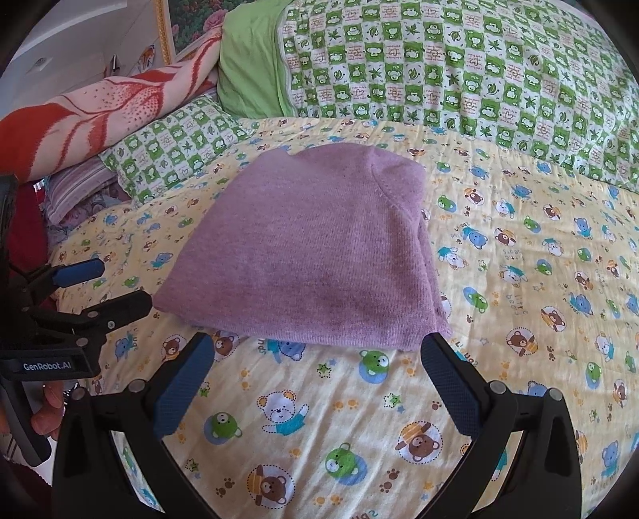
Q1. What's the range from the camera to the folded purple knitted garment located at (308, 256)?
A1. roughly 0.178 m

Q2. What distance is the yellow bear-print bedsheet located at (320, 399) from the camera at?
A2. roughly 0.146 m

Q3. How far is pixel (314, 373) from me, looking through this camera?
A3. roughly 0.160 m

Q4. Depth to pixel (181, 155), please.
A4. roughly 0.449 m

